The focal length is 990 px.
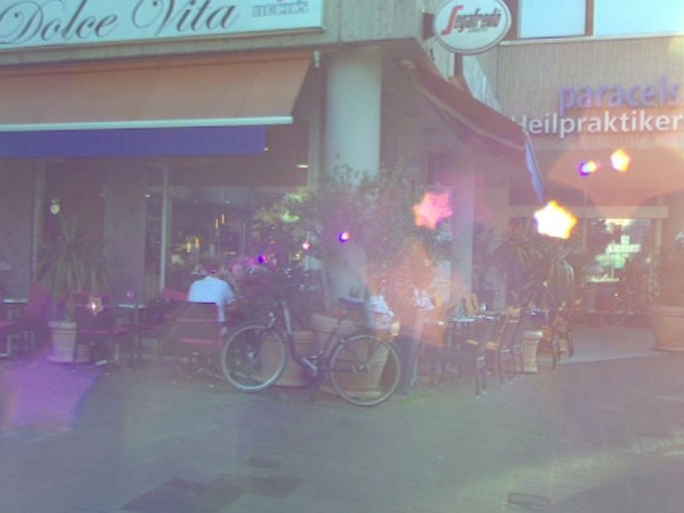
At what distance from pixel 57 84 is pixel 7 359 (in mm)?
3113

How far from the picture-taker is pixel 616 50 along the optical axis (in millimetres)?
19015

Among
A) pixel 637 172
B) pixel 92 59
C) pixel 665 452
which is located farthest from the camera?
pixel 637 172

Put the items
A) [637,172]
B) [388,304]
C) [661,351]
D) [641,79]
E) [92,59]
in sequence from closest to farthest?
[388,304] < [92,59] < [661,351] < [641,79] < [637,172]

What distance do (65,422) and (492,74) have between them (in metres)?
10.7

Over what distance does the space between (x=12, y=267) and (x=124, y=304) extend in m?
2.56

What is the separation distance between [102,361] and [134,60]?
3346 millimetres

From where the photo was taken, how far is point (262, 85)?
10335 mm

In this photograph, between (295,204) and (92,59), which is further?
(92,59)

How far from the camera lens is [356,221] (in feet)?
32.8

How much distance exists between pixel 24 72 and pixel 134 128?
7.18 feet

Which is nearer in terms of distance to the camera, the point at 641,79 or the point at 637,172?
the point at 641,79

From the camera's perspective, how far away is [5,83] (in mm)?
11399

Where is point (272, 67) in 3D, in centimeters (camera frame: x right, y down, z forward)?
(-77, -194, 1062)

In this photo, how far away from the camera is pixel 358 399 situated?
9544 millimetres

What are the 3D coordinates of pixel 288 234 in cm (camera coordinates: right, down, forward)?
(-60, -22, 1059)

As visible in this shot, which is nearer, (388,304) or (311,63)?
(388,304)

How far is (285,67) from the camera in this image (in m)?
10.5

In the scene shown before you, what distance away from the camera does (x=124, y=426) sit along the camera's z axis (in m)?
7.50

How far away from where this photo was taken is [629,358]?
1560cm

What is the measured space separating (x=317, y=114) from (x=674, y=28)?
9605 millimetres

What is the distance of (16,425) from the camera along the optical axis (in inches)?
283

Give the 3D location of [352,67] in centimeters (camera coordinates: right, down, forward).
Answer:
(7, -196, 1087)
